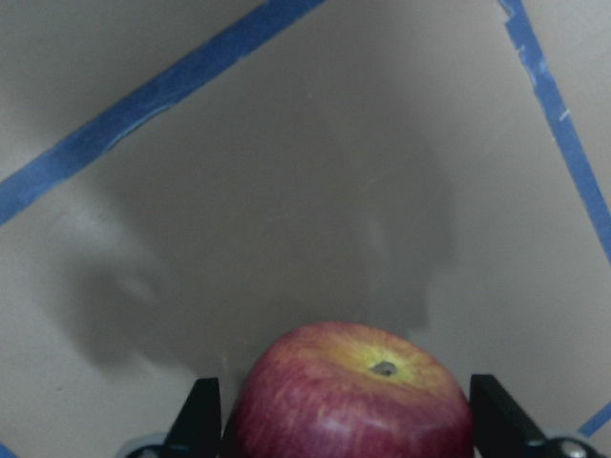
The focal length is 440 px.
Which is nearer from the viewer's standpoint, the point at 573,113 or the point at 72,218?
the point at 72,218

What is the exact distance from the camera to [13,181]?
134 millimetres

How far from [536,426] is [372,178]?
0.09m

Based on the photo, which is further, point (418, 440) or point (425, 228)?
point (425, 228)

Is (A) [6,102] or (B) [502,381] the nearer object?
(A) [6,102]

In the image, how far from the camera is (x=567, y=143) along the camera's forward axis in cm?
18.4

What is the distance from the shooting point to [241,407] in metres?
0.13

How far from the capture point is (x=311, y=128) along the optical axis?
6.07 inches

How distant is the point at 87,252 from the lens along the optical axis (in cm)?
14.4

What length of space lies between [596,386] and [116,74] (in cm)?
25.3

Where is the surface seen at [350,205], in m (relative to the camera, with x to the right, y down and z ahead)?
(0.015, -0.008, 0.165)

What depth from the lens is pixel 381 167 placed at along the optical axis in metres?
0.16

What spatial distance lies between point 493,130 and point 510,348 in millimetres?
99

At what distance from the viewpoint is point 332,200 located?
16.2cm

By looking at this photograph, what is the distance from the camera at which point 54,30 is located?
0.13 meters

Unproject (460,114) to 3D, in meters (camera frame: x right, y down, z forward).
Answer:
(0.057, -0.043, 0.168)
